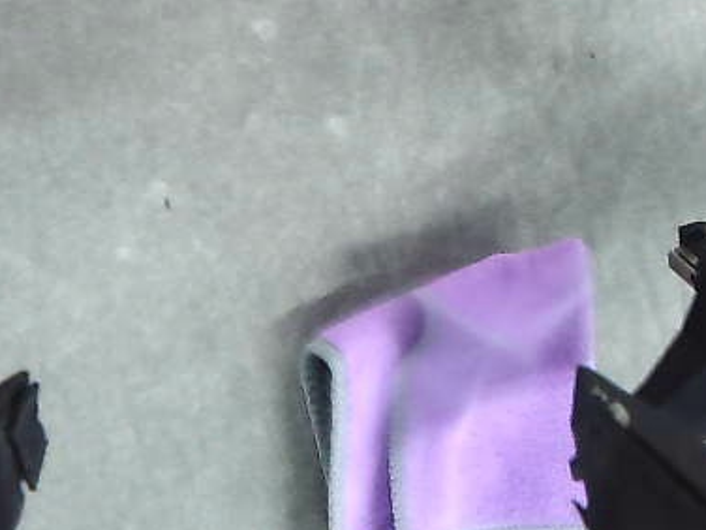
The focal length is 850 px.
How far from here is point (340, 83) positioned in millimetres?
311

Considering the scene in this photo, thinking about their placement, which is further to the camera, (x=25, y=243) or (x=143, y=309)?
(x=143, y=309)

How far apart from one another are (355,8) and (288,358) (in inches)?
5.17

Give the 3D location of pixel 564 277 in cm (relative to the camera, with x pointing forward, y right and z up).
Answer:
(34.7, 8.4, -0.4)

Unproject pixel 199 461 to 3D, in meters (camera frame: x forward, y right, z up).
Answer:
(0.286, -0.051, -0.064)

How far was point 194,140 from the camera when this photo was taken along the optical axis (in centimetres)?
27.8

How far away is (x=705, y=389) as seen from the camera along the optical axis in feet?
0.944

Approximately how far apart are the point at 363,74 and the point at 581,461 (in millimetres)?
219

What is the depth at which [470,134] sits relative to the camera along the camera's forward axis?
34.9cm

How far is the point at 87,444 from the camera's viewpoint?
0.863 ft

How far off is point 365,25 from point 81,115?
0.116m

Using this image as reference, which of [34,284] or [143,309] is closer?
[34,284]

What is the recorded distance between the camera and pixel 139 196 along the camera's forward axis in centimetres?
26.8

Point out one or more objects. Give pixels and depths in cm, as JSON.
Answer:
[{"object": "table", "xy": [151, 25], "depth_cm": 26.7}]

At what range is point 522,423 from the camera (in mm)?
348

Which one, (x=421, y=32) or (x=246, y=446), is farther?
(x=421, y=32)

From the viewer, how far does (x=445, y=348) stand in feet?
1.047

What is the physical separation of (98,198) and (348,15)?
0.118 metres
